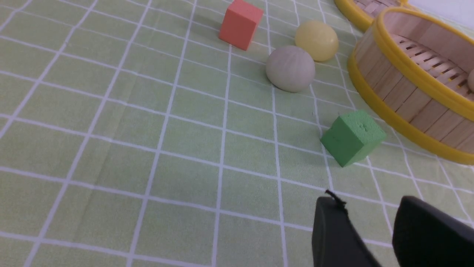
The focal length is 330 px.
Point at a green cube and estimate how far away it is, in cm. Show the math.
Pixel: (354, 135)
Opposite edges: (331, 155), (372, 118)
Apparent size = sqrt((372 - 331)**2 + (155 - 118)**2) = 55 px
Real size ~ 4.8 cm
Depth = focal length * real size / apparent size = 330 * 4.8 / 55 = 28.8 cm
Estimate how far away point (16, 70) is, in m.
0.250
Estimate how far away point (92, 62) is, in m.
0.282
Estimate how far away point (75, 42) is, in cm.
29.1
